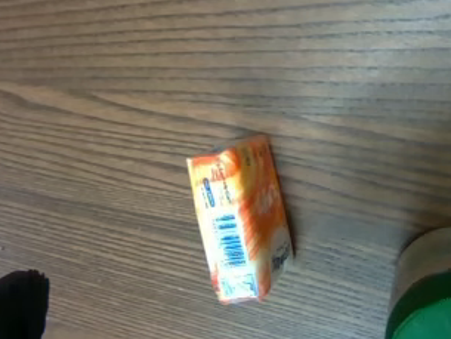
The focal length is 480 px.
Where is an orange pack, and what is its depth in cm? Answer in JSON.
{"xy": [234, 181], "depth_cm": 22.4}
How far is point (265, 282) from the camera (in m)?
0.229
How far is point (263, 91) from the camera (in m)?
0.270
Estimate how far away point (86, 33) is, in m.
0.301
